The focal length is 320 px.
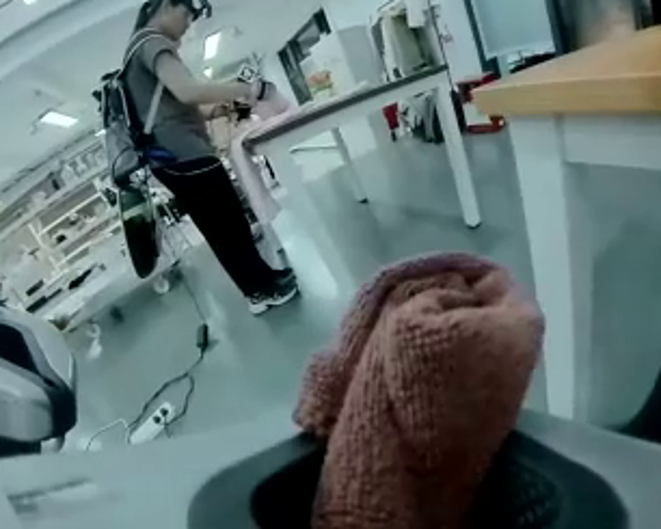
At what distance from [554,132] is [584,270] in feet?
0.538

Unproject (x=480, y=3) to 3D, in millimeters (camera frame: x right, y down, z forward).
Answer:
(1308, -2527, 2345)

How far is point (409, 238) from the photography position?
5.301 ft

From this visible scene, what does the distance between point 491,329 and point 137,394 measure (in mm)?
1909

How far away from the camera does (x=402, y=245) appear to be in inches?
62.53

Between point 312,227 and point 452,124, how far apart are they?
2.347 ft

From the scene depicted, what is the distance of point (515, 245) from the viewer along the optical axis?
1.182 metres

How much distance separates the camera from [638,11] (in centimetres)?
123.5

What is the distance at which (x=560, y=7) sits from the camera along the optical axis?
1.720m

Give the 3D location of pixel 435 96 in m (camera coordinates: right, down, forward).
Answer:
(0.391, -0.670, 1.145)

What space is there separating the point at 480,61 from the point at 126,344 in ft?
12.565

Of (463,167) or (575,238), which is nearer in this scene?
(575,238)

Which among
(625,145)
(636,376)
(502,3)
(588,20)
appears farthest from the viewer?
(502,3)

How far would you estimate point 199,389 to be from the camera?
1375 millimetres

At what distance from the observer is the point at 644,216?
0.902 meters

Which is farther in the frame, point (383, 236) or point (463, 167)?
point (383, 236)

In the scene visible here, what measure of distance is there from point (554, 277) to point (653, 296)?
0.786 m

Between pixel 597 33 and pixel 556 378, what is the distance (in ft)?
9.324

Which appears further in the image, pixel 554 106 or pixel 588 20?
pixel 588 20

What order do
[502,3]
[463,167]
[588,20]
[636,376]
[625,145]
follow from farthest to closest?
1. [502,3]
2. [588,20]
3. [463,167]
4. [636,376]
5. [625,145]

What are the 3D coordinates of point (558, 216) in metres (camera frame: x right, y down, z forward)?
(0.206, -0.042, 0.249)

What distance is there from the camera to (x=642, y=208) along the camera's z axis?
94.1 cm

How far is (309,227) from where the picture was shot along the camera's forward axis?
109.3 centimetres
